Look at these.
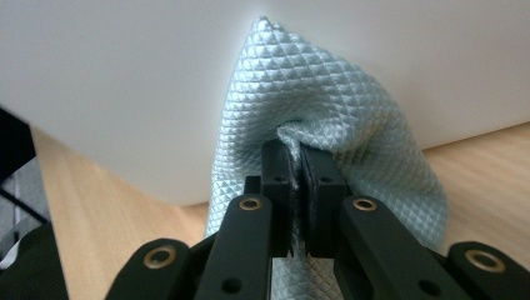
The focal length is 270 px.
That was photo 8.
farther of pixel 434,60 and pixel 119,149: Pixel 119,149.
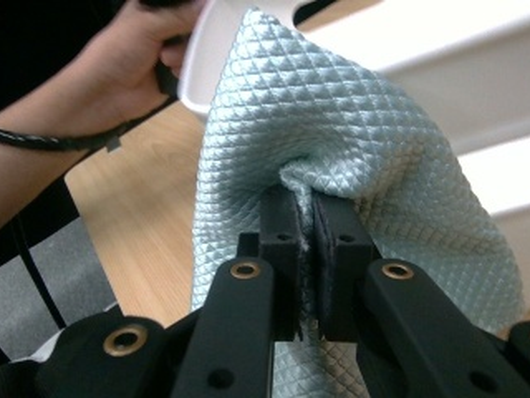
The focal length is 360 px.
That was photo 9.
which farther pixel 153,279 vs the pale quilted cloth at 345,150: Pixel 153,279.
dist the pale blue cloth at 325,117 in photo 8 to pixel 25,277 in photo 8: 31cm.
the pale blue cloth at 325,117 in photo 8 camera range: 9cm.
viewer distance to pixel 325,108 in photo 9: 9cm.
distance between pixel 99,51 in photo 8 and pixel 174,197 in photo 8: 10cm.
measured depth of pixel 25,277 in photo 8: 24cm.
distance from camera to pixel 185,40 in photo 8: 9cm.
